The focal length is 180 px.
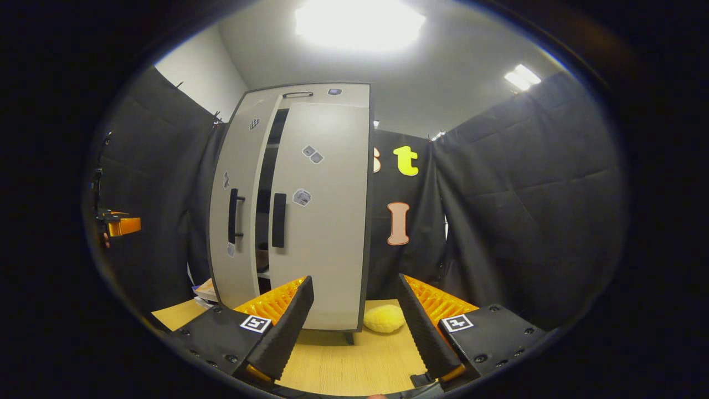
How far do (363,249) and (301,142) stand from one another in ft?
1.25

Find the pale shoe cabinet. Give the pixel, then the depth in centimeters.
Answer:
(309,210), 44.7 centimeters

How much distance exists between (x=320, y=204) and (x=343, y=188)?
7.5 cm

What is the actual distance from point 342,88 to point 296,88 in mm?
182

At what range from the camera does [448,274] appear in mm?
938

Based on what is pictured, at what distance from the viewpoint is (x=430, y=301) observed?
0.314 ft

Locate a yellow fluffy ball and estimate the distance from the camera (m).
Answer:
(384,319), 0.564 m

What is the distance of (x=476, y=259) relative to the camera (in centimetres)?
74.2

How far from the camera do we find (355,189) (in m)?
0.46

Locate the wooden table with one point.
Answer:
(354, 360)

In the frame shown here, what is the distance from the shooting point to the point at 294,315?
0.09 m

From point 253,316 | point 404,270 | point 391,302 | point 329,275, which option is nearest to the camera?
point 253,316

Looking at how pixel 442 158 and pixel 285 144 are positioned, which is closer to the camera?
pixel 285 144

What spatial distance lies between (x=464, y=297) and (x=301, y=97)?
1.34 m

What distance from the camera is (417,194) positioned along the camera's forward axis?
1159 millimetres

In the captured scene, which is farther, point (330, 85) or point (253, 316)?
point (330, 85)

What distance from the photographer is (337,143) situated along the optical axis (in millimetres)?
468

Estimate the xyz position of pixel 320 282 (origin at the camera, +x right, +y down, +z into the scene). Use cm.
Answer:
(-9.2, 24.7, 43.5)

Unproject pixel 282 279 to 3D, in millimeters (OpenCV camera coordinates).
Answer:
(-202, 242, 425)

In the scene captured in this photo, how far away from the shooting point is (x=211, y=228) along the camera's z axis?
46.1 centimetres
